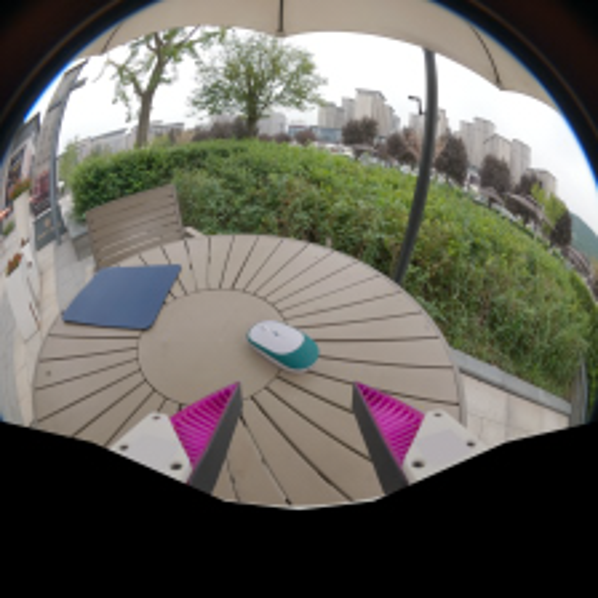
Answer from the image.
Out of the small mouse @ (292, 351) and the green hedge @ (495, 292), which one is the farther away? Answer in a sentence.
Between the small mouse @ (292, 351) and the green hedge @ (495, 292), the greater distance from the camera belongs to the green hedge.

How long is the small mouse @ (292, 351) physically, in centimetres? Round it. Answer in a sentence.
Taking its longest dimension, the small mouse @ (292, 351) measures about 9 centimetres.

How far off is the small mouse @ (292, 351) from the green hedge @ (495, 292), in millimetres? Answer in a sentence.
The estimated distance from the small mouse @ (292, 351) to the green hedge @ (495, 292) is 1798 millimetres.

